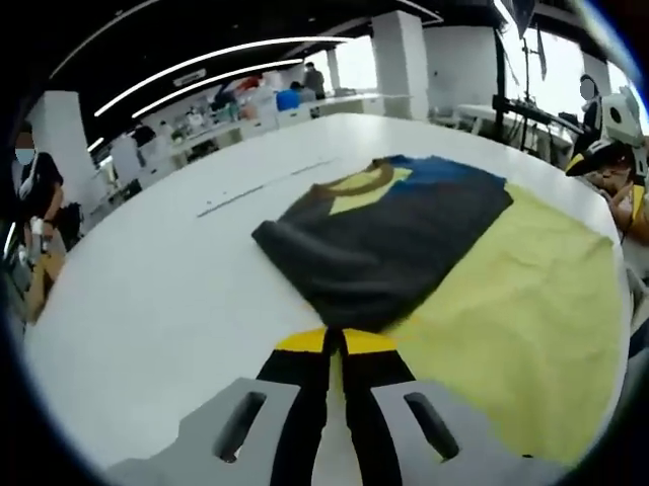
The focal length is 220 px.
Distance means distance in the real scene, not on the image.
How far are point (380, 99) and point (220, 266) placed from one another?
3256 millimetres

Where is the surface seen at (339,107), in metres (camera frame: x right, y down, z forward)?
(0.074, -1.914, 2.722)

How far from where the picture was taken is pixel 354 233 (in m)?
0.207

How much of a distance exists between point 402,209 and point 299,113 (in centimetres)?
234.2

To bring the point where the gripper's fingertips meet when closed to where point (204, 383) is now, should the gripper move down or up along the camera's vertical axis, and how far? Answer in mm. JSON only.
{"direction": "down", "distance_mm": 53}

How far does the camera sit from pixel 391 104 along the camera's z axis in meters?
3.344

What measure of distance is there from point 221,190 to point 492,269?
443mm

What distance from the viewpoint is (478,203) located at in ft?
0.717

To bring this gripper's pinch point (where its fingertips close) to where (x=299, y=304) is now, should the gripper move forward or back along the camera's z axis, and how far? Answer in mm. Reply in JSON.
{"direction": "forward", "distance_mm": 34}

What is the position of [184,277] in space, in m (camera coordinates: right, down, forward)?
(-0.169, 0.044, 0.197)

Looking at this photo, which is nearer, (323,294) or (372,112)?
(323,294)

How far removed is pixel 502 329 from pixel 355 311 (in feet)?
0.351

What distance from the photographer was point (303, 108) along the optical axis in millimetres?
2084

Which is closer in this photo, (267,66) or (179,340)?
(179,340)

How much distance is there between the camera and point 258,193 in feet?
1.086

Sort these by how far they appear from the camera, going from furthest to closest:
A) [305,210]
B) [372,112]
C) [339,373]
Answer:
[372,112], [305,210], [339,373]

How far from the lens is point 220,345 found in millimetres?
133

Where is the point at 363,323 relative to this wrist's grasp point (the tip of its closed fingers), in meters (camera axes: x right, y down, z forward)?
(0.021, 0.003, 0.004)

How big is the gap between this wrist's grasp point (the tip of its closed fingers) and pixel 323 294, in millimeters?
30

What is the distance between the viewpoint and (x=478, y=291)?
0.133 meters

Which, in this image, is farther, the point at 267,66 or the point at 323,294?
the point at 267,66

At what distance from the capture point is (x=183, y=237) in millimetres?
267

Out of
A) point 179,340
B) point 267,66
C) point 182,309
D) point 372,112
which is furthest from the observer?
point 267,66

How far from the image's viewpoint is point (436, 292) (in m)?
0.141

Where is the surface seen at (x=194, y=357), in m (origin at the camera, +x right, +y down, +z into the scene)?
(-0.110, 0.093, 0.123)

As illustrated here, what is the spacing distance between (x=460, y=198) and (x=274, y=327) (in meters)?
0.245

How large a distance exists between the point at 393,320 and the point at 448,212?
14.4 centimetres
